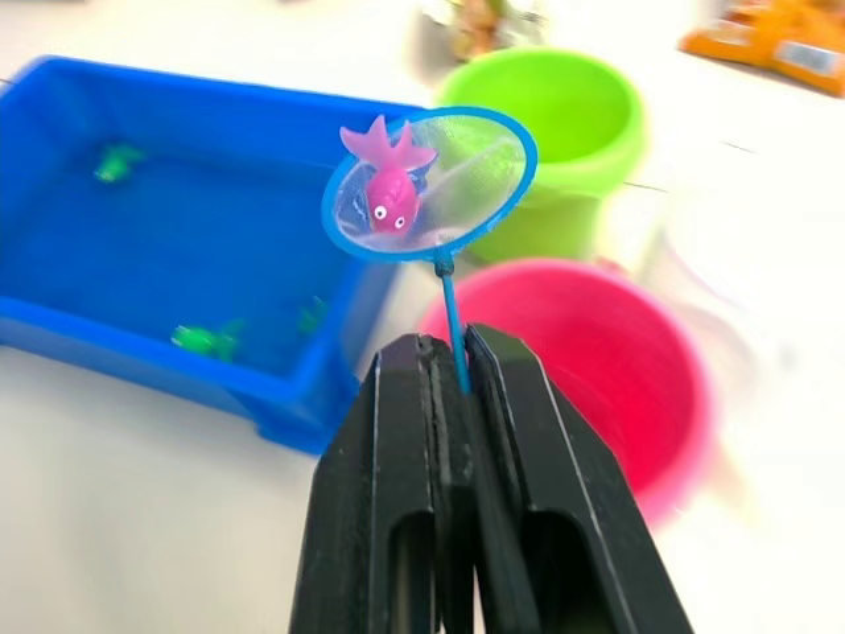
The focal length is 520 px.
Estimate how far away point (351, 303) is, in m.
0.233
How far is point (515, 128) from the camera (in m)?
0.166
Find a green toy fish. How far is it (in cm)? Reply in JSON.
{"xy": [119, 159], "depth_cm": 38.6}
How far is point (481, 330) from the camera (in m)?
0.089
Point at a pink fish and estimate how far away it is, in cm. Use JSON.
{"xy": [391, 192], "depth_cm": 17.2}
